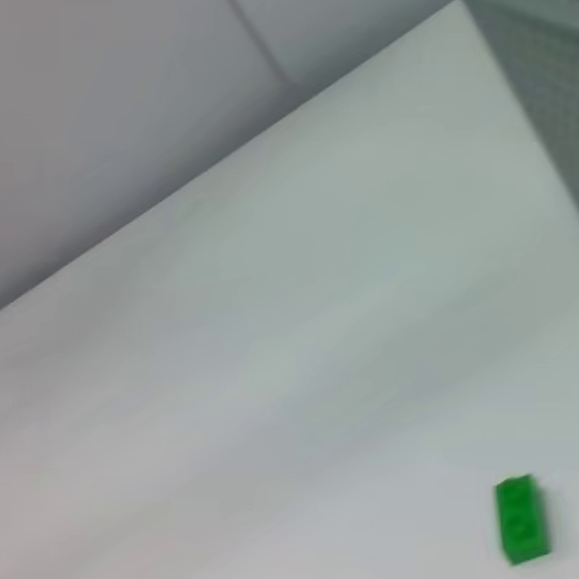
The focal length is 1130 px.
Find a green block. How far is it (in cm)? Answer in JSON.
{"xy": [518, 497], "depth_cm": 41.5}
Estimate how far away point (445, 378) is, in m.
0.501
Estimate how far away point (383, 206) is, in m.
0.645
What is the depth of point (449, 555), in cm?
42.2
